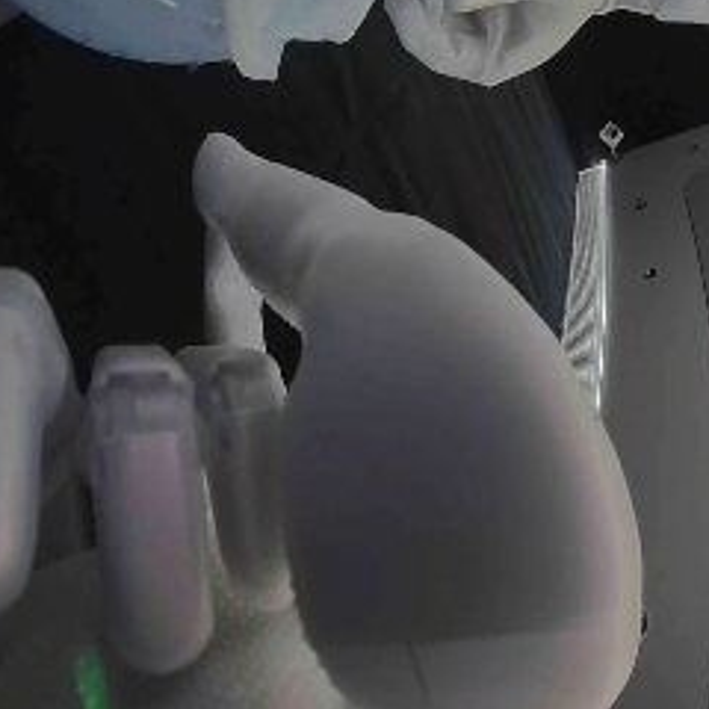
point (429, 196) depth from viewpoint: 109.2 cm
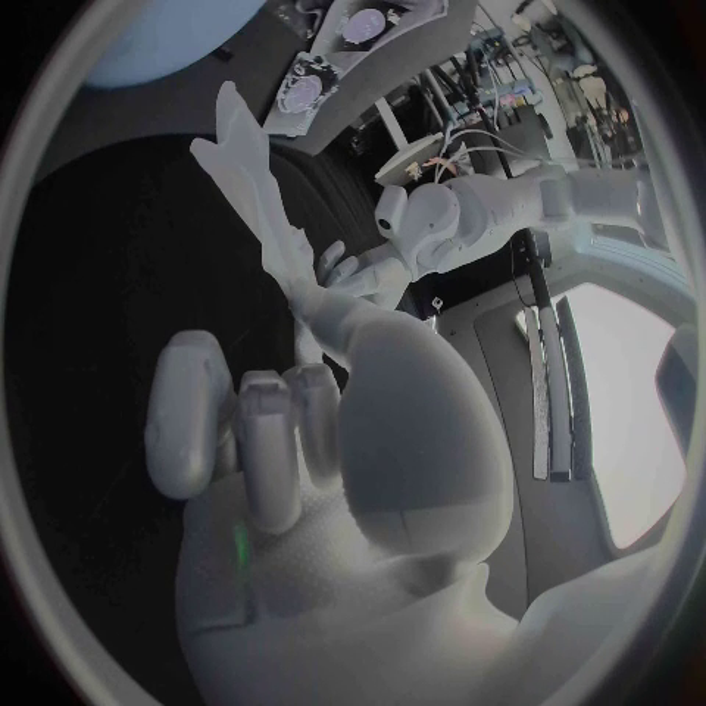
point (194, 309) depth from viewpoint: 43.9 cm
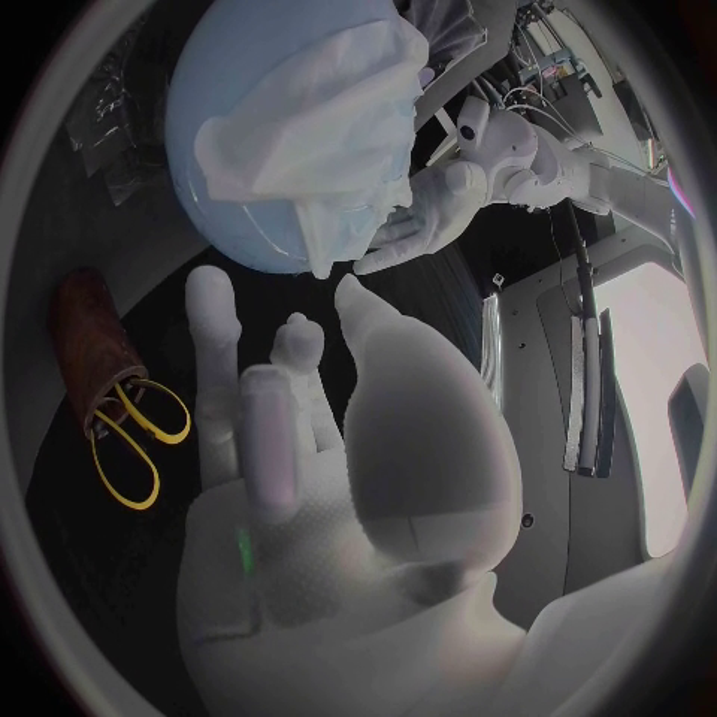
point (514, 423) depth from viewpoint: 131.2 cm
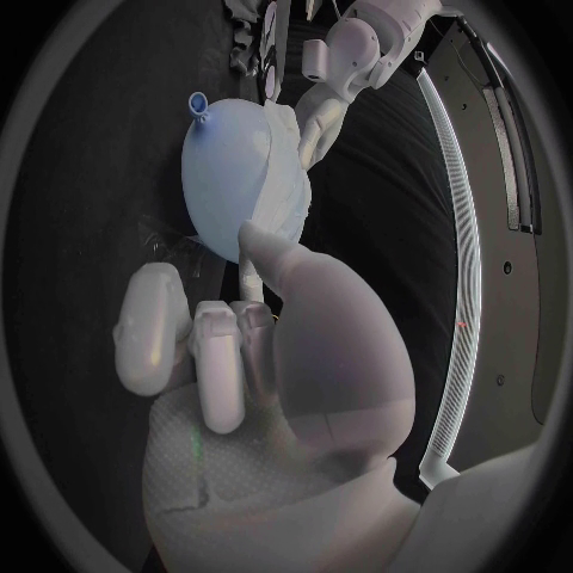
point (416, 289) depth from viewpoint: 86.6 cm
